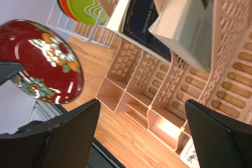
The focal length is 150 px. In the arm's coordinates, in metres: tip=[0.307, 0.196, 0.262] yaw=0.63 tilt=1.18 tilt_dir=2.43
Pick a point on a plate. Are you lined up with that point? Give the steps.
Plate: at (36, 61)
Spot straight below the gripper: (195, 112)
Gap right in the image ≈ -0.210 m
Gap up in the image ≈ 0.084 m
Image right, in the arm's axes = (cos(yaw), sin(yaw)) = (cos(0.63), sin(0.63)) = (0.808, 0.589)
Image up, in the arm's axes = (-sin(yaw), cos(yaw)) = (-0.589, 0.808)
Move = gap right × image right + gap up × image up = -0.210 × (0.808, 0.589) + 0.084 × (-0.589, 0.808) = (-0.219, -0.056) m
Goal = tip + move = (0.307, 0.196) + (-0.219, -0.056) = (0.088, 0.140) m
Distance to move = √((-0.219)² + (-0.056)²) = 0.226 m
Lined up (within 0.02 m)? 0.226 ≥ 0.02, so no
